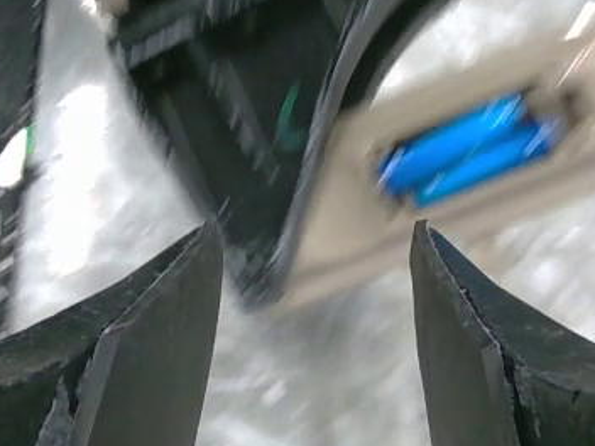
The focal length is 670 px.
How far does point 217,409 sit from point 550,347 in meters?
0.29

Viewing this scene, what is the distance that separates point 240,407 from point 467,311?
27.6 cm

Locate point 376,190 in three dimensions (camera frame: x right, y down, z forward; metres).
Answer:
(0.023, -0.010, 0.191)

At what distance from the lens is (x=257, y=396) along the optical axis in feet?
1.17

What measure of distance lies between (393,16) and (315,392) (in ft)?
0.72

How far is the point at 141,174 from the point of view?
1.216ft

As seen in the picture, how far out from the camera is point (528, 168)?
0.592ft

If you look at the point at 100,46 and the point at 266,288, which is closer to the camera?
the point at 266,288

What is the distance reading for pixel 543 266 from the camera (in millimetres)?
388

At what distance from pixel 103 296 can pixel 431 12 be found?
0.499ft

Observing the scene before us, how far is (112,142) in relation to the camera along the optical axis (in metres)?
0.37

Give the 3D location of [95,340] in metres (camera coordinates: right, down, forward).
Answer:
(-0.026, 0.015, 0.088)

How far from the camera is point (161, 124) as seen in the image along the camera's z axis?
0.19 meters

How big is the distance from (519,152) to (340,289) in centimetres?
6.6

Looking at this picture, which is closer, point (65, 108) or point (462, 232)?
point (462, 232)

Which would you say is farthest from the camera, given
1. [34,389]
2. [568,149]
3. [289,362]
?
[289,362]

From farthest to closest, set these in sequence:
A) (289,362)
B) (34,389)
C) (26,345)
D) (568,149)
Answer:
(289,362) > (568,149) > (26,345) > (34,389)

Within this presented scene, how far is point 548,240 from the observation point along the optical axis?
392mm

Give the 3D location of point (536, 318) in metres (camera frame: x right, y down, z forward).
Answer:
(0.034, 0.013, 0.093)

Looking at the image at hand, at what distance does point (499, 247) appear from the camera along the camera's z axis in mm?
387

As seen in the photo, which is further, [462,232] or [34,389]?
[462,232]

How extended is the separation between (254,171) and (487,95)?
2.73 inches

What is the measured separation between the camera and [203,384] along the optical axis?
138mm
